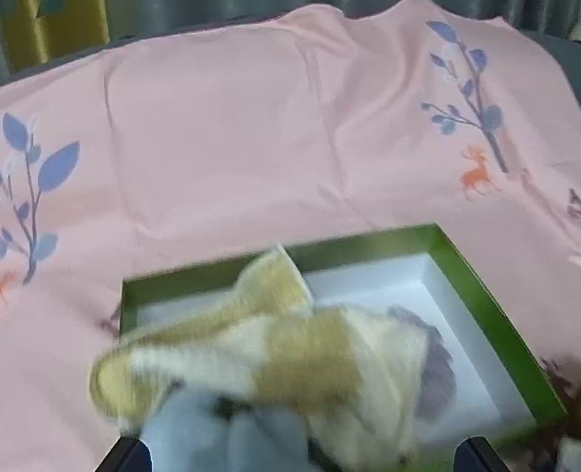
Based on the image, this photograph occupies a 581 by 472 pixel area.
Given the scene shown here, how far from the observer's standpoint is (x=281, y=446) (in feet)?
0.707

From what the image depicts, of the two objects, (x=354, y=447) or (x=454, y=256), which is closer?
(x=354, y=447)

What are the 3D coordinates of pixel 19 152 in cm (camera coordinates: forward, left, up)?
(43.1, 31.3, 11.3)

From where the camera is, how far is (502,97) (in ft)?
1.739

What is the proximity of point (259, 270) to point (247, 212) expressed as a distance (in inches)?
7.14

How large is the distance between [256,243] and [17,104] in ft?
1.117

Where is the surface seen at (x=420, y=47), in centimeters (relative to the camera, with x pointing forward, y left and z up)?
(54.6, -17.4, 26.9)

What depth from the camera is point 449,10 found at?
0.988m

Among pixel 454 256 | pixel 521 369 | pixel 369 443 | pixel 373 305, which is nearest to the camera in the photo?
pixel 369 443

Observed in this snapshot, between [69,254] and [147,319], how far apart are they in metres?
0.188

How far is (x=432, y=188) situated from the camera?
52.8cm

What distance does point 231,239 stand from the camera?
472mm

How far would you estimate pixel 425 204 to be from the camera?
1.675ft

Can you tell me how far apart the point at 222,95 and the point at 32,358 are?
13.77 inches

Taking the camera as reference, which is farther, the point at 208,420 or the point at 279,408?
the point at 279,408

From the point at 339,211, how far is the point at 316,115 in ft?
0.405

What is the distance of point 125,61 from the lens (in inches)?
18.63

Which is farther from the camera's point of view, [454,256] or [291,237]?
[291,237]

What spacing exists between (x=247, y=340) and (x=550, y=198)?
467mm

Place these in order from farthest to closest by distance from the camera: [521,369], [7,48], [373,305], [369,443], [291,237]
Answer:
[7,48] → [291,237] → [373,305] → [521,369] → [369,443]

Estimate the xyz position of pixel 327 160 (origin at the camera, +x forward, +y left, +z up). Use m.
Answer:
(0.527, -0.044, 0.093)

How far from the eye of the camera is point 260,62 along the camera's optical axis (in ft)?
1.654

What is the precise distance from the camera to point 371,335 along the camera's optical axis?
242mm
